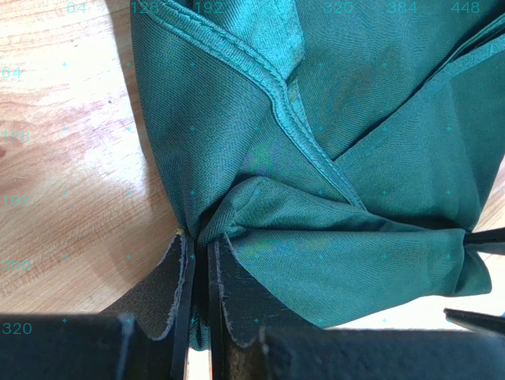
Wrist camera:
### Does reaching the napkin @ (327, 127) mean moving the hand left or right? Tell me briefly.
Right, that's it.

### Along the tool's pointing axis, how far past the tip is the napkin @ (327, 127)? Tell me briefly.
5.1 centimeters more.

